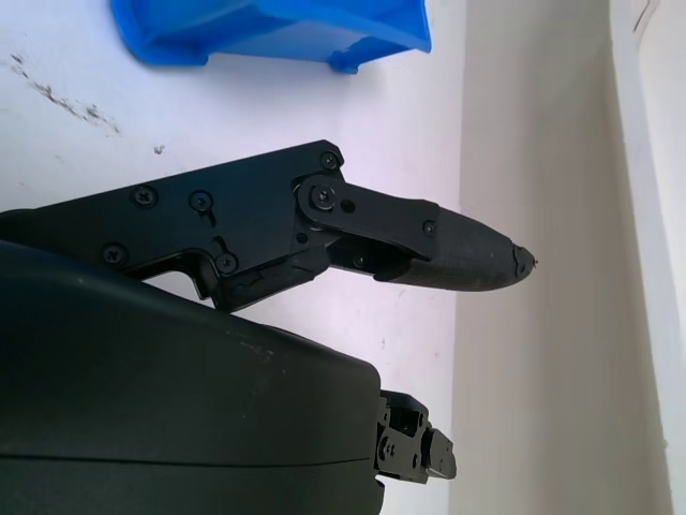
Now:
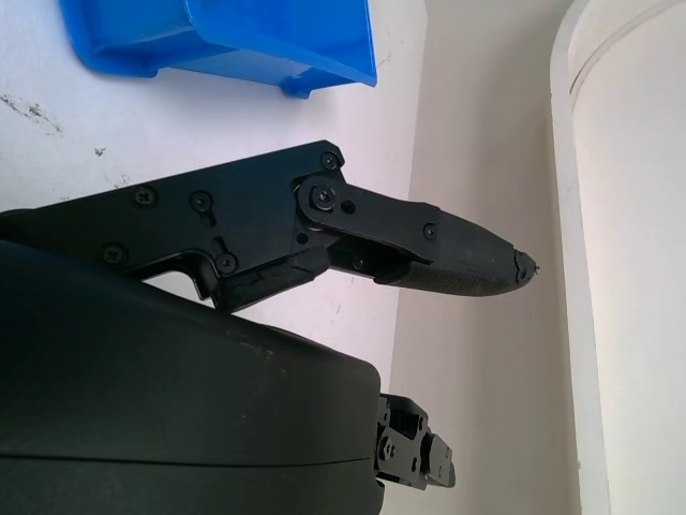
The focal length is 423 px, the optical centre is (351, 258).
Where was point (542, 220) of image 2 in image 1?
[606, 184]
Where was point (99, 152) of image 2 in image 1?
[158, 151]
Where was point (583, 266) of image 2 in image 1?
[660, 233]
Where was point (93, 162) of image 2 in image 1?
[154, 162]
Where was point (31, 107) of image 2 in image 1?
[89, 109]
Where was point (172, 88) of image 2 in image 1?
[222, 75]
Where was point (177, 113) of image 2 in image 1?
[229, 101]
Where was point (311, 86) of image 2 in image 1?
[360, 59]
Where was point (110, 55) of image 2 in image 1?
[161, 44]
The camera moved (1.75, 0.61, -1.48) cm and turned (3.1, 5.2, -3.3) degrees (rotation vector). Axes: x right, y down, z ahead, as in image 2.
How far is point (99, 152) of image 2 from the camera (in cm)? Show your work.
In image 1: (158, 151)
Lens distortion: small
Corrected for the turn = (158, 151) rotated by (-3.1, -5.2, 3.3) degrees = (119, 158)
Disparity in x = 119 − 99 = 20 px
Pixels from centre = 119 − 351 = -232 px
Depth = (focal length × move right − pixels from centre × move ahead) / disparity = (423 × 1.75 − (-232) × (-1.48)) / 20 = (740.25 − 343.36) / 20 = 396.89 / 20 = 19.8 cm
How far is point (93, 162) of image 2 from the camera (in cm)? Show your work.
In image 1: (154, 162)
Lens distortion: small
Corrected for the turn = (154, 162) rotated by (-3.1, -5.2, 3.3) degrees = (113, 169)
Disparity in x = 113 − 93 = 20 px
Pixels from centre = 113 − 351 = -238 px
Depth = (focal length × move right − pixels from centre × move ahead) / disparity = (423 × 1.75 − (-238) × (-1.48)) / 20 = (740.25 − 352.24) / 20 = 388.01 / 20 = 19.4 cm
